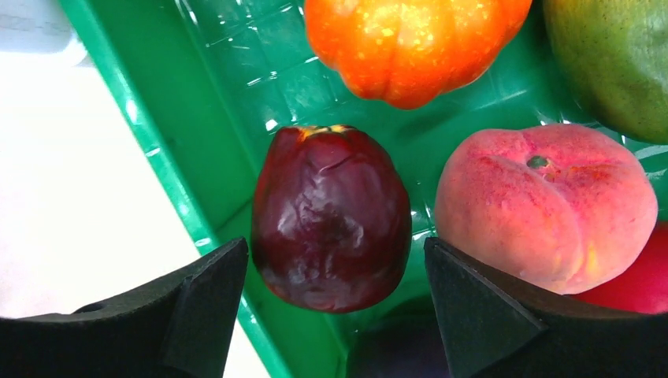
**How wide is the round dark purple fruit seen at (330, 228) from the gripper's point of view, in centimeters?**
6.4

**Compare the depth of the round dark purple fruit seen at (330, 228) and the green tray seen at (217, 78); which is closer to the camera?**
round dark purple fruit

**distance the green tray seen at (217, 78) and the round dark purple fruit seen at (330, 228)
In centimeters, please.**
11.0

